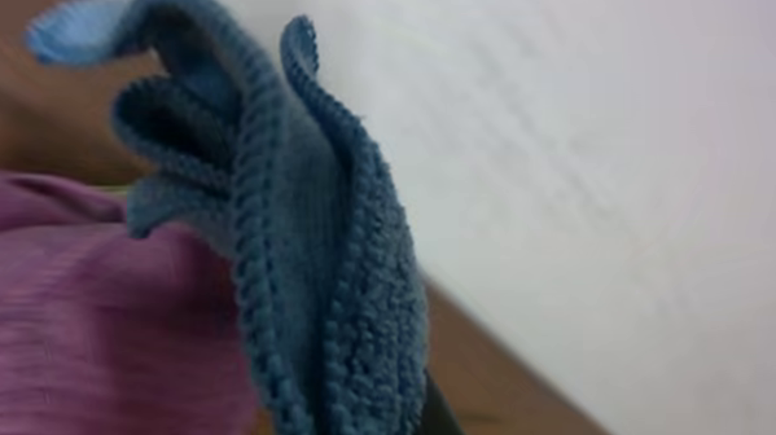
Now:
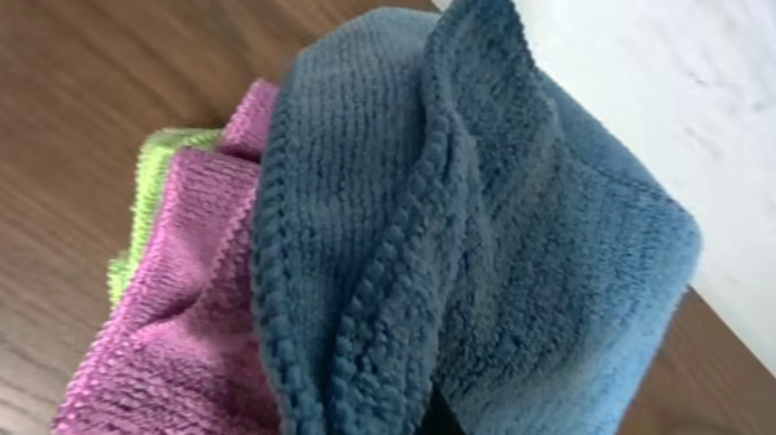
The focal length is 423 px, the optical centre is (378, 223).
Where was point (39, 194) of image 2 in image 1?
out of view
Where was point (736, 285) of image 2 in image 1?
[480, 293]
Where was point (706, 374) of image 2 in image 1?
[466, 372]
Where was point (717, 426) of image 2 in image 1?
[478, 415]
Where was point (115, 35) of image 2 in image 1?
out of view
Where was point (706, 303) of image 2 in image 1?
[462, 311]
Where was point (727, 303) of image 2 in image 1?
[477, 309]
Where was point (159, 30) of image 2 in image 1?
out of view
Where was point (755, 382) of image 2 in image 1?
[507, 370]
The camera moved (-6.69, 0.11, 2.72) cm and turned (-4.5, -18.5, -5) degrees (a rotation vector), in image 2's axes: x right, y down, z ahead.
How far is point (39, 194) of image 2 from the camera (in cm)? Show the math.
Same point in image 1: out of view, so can't triangulate
Estimated depth ≈ 16.4 cm
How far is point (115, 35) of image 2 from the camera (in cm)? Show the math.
Same point in image 1: out of view, so can't triangulate
Estimated depth ≈ 18.0 cm
